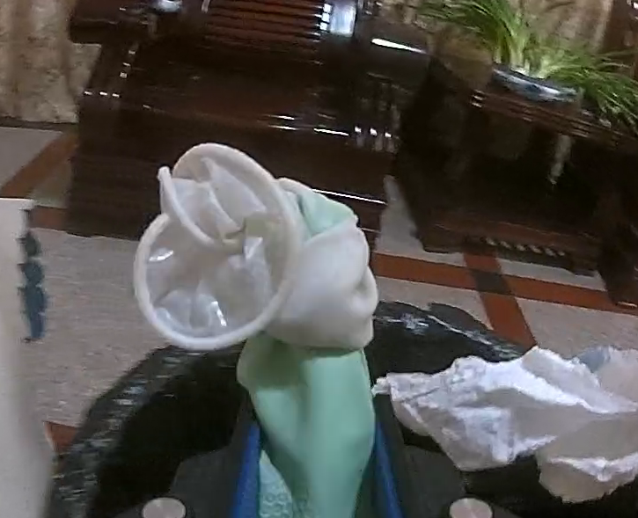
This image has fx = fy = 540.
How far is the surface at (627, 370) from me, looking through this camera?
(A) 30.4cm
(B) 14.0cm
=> (B)
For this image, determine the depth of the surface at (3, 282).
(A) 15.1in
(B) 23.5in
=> (A)
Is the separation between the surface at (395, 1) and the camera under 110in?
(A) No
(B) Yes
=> (B)
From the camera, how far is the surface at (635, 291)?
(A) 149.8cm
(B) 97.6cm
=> (A)
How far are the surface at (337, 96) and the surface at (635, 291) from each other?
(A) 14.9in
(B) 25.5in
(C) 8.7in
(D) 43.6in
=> (D)
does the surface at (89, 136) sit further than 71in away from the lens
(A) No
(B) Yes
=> (A)
